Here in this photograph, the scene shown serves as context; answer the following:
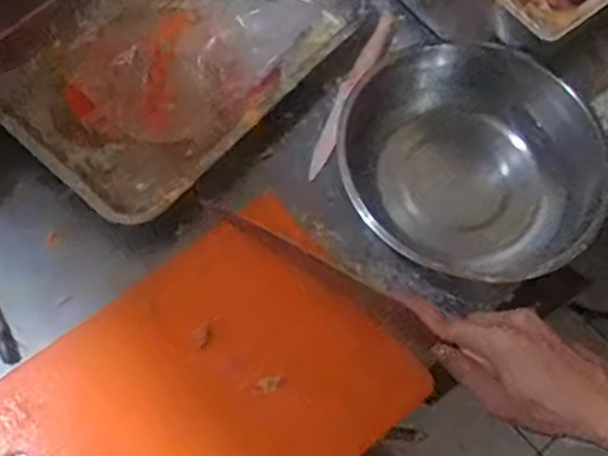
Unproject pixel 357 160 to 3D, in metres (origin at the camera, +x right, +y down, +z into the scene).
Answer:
(0.051, -0.065, 0.644)

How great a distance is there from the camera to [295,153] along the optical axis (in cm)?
68.6

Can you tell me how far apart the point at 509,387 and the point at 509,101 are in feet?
1.03

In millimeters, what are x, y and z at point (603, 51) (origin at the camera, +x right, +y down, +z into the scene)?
(327, -194, 739)

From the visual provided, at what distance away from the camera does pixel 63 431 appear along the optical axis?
0.58 metres

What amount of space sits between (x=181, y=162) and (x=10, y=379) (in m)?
0.26

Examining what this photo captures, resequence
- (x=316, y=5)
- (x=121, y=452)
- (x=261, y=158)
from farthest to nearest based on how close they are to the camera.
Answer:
(x=316, y=5), (x=261, y=158), (x=121, y=452)

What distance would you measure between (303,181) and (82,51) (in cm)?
29.2

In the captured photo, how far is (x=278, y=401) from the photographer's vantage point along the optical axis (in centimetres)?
59.2

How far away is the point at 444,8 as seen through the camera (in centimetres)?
70.9

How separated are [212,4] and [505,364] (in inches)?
20.47

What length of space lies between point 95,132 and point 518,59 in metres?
0.44

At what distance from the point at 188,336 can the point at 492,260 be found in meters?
0.31

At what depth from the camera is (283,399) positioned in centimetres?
59.2

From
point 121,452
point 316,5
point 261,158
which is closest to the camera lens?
point 121,452

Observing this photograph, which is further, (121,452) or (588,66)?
(588,66)

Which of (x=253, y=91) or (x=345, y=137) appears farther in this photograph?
(x=253, y=91)

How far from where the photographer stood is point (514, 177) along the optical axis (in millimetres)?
696

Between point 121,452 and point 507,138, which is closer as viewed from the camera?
point 121,452

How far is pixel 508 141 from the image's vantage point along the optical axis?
0.70m

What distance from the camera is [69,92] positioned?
673 millimetres

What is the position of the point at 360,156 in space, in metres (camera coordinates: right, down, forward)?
(0.054, -0.069, 0.646)

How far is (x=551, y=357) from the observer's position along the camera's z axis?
0.49m
